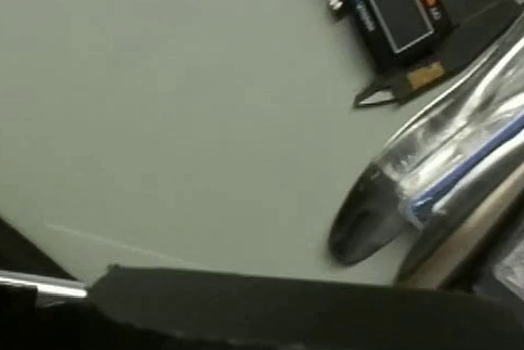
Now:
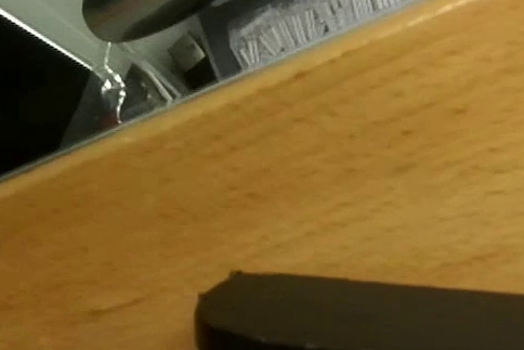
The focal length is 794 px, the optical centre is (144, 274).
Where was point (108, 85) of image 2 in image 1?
hidden
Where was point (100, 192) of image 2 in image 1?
out of view
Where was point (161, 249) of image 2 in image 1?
out of view
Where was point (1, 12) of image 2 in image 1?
hidden
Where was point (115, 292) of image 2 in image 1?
out of view
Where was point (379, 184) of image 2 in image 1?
out of view
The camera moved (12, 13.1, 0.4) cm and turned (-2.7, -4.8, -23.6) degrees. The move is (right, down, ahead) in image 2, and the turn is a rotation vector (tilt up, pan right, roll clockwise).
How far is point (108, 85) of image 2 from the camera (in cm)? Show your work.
In image 1: hidden, so can't triangulate
Depth by eye: about 31.0 cm
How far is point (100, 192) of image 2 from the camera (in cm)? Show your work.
In image 1: out of view, so can't triangulate
Depth by eye: about 19.7 cm
